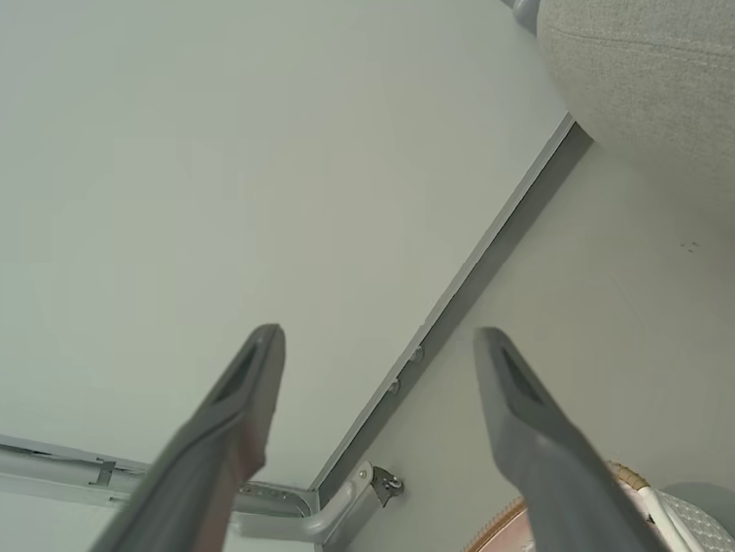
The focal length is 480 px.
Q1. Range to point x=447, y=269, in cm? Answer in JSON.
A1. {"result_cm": 78.4}

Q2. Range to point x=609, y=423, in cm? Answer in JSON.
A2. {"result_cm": 54.7}

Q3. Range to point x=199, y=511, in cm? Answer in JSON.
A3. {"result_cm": 6.7}

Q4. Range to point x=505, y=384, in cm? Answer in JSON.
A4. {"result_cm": 9.0}

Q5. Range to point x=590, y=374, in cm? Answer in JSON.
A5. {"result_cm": 59.5}

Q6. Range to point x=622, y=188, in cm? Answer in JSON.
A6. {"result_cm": 65.6}

